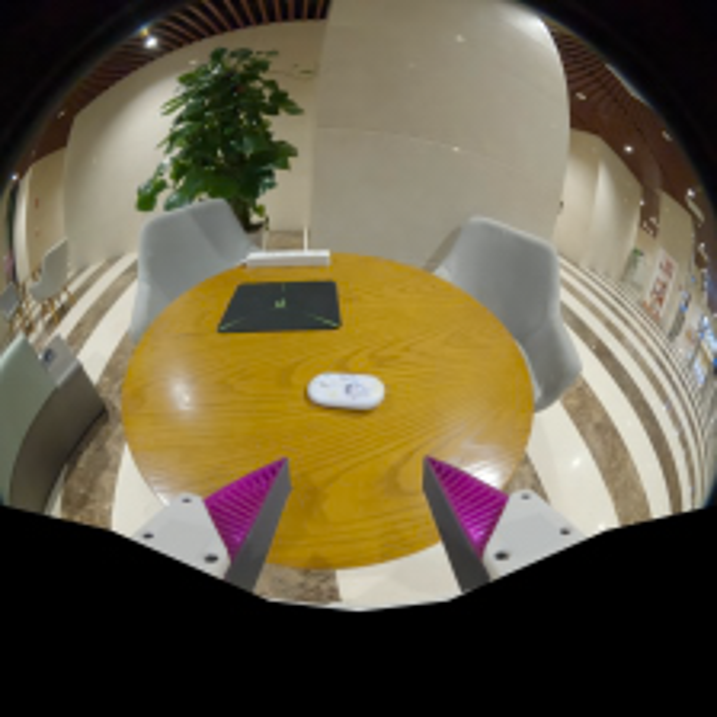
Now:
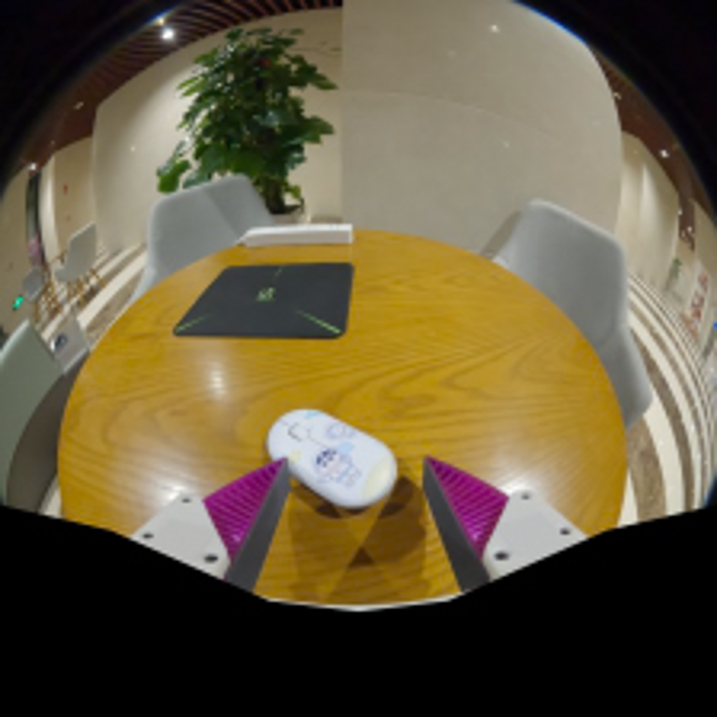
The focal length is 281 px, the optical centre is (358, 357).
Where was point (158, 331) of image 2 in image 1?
[201, 330]
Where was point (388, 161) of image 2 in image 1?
[351, 191]
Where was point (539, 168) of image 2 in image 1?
[480, 187]
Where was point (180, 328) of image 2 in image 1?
[223, 327]
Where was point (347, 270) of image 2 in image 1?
[332, 286]
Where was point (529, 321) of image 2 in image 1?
[457, 314]
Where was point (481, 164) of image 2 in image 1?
[428, 189]
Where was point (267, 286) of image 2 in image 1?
[279, 298]
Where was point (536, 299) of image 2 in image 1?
[464, 299]
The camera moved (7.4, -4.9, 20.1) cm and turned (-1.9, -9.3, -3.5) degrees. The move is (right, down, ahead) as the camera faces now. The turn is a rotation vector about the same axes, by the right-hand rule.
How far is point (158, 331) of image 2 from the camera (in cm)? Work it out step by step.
Match in image 1: (201, 330)
Lens distortion: too large to triangulate
Estimated depth ≈ 34.2 cm
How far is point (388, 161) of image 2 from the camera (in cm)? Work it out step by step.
Match in image 1: (351, 191)
Lens distortion: too large to triangulate
Estimated depth ≈ 79.6 cm
